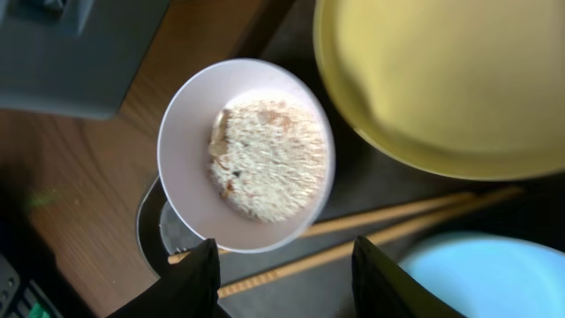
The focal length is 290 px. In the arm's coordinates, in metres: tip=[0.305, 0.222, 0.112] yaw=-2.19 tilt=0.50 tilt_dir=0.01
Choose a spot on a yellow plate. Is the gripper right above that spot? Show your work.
Yellow plate: at (534, 162)
Spot straight below the gripper: (320, 213)
Offset right in the image ≈ 0.115 m
Offset up in the image ≈ 0.030 m
Image right, in the arm's axes = (cos(yaw), sin(yaw)) = (cos(-2.19), sin(-2.19)) = (-0.580, -0.814)
Image up, in the arm's axes = (-sin(yaw), cos(yaw)) = (0.814, -0.580)
Move = offset right × image right + offset up × image up = 0.115 × (-0.580, -0.814) + 0.030 × (0.814, -0.580) = (-0.042, -0.111) m
Goal = tip + move = (0.305, 0.222) + (-0.042, -0.111) = (0.263, 0.111) m
Distance to move = √((-0.042)² + (-0.111)²) = 0.119 m
Lined up (within 0.02 m)? 0.119 ≥ 0.02, so no
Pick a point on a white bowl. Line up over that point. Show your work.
White bowl: at (234, 78)
Spot straight below the gripper: (320, 213)
Offset right in the image ≈ -0.057 m
Offset up in the image ≈ 0.083 m
Image right, in the arm's axes = (cos(yaw), sin(yaw)) = (cos(-2.19), sin(-2.19)) = (-0.580, -0.814)
Image up, in the arm's axes = (-sin(yaw), cos(yaw)) = (0.814, -0.580)
Move = offset right × image right + offset up × image up = -0.057 × (-0.580, -0.814) + 0.083 × (0.814, -0.580) = (0.101, -0.002) m
Goal = tip + move = (0.305, 0.222) + (0.101, -0.002) = (0.406, 0.220) m
Distance to move = √(0.101² + (-0.002)²) = 0.101 m
Lined up to begin with (within 0.02 m)? 0.101 ≥ 0.02, so no
